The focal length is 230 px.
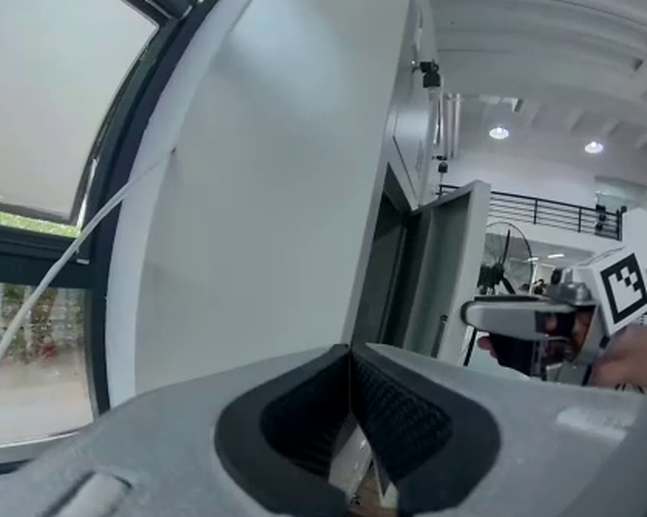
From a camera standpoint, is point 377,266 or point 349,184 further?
point 377,266

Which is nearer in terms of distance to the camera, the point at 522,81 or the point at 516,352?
the point at 516,352

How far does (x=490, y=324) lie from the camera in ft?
0.589

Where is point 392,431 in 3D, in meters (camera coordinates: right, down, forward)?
(0.025, 0.067, 0.078)

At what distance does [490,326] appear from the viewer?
180 millimetres

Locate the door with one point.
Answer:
[456,272]

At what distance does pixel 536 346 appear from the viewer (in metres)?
0.187

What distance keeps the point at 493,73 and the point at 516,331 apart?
75.15 inches

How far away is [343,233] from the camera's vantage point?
21.6 cm

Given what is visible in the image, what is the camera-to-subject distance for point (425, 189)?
48.5 cm

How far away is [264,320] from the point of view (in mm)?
254

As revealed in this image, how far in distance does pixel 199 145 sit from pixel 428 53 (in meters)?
0.478

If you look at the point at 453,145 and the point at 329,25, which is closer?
the point at 329,25

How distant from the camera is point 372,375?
92 millimetres

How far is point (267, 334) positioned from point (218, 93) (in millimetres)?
413

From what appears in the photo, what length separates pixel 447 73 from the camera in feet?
4.069

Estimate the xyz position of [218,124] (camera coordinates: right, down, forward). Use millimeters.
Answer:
(-178, -214, 333)

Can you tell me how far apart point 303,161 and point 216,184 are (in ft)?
0.488
